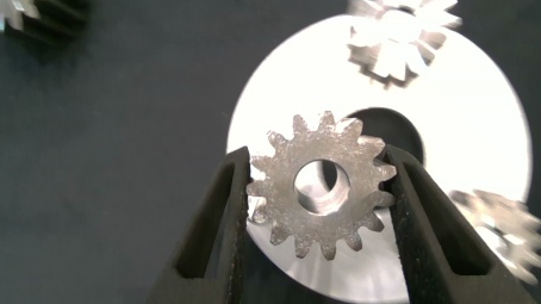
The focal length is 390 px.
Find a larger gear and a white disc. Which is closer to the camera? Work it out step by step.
Larger gear: at (323, 218), depth ≈ 10.8 cm
White disc: at (460, 106), depth ≈ 17.8 cm
Compare the depths: 10.8 < 17.8
Answer: larger gear
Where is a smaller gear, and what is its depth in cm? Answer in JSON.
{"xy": [505, 224], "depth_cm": 15.9}
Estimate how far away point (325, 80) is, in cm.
18.3
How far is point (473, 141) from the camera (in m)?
0.178
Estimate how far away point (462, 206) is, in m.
0.170
